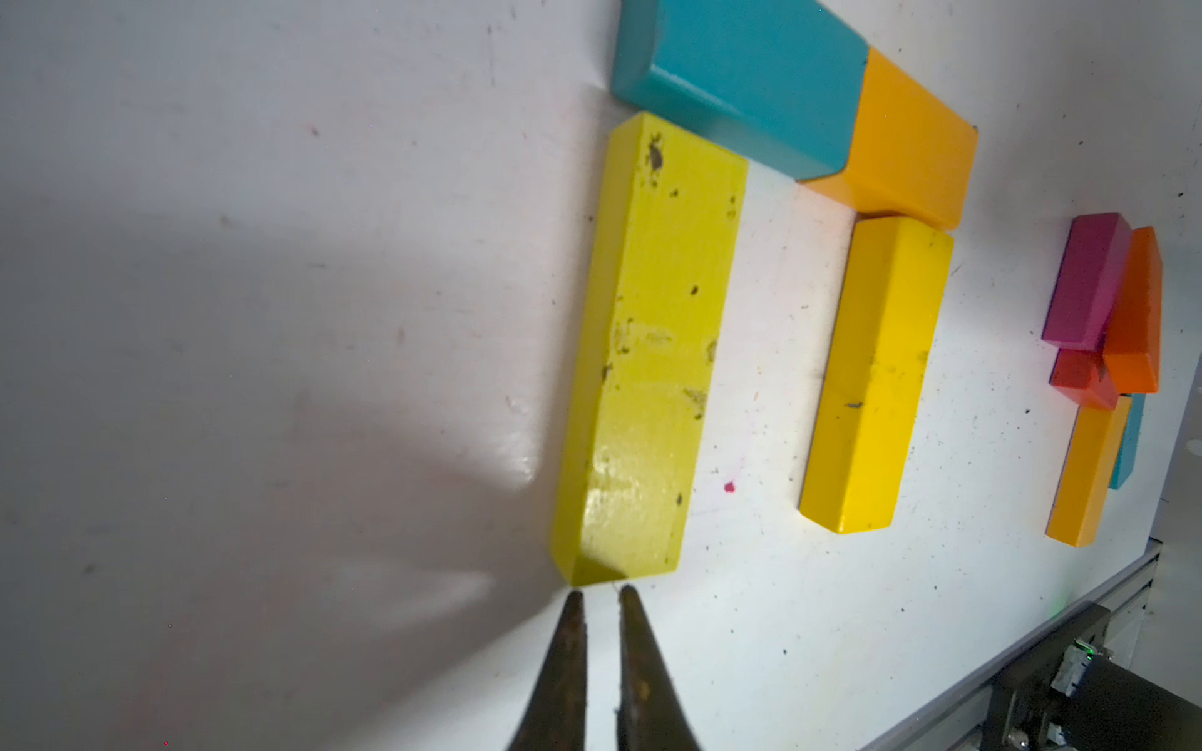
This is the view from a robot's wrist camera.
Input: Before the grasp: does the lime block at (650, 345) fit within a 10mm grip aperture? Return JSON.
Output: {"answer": false}
